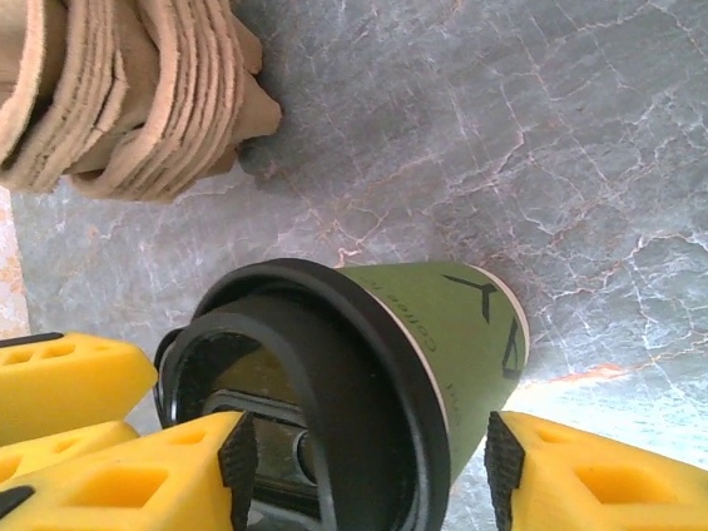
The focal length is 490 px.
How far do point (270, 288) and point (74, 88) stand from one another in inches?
4.08

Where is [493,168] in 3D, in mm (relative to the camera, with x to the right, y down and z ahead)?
(57, -40, 197)

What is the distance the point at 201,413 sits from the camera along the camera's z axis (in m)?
0.137

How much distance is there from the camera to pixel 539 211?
0.188m

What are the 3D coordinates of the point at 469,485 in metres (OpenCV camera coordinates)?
(0.053, 0.100, 0.224)

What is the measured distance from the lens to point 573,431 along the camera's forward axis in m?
0.079

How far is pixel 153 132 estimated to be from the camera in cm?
19.2

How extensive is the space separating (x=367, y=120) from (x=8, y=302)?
56.0cm

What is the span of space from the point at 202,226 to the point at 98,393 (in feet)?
0.557

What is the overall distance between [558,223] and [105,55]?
173mm

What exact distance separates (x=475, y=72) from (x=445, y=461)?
153 mm

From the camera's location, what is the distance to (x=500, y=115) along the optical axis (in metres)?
0.192

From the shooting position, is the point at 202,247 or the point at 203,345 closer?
the point at 203,345

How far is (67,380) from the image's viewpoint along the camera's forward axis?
161mm

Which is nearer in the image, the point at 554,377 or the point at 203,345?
the point at 203,345

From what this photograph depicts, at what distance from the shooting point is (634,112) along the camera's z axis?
0.163m

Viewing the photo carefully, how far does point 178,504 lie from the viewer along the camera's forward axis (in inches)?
2.42

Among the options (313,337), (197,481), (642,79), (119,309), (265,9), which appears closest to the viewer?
(197,481)

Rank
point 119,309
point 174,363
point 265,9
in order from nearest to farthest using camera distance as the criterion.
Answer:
point 174,363 < point 265,9 < point 119,309

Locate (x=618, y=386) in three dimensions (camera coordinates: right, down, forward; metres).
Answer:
(0.098, 0.045, 0.179)

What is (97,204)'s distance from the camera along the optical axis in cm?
40.5

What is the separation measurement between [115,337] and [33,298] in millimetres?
171

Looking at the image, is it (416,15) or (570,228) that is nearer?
(570,228)
